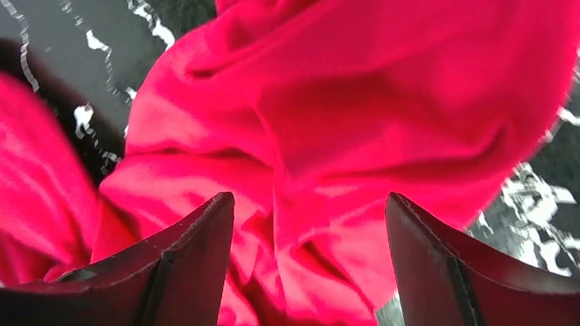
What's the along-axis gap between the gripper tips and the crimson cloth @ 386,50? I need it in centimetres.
3.5
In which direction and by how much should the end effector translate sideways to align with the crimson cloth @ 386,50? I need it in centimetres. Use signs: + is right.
2.8
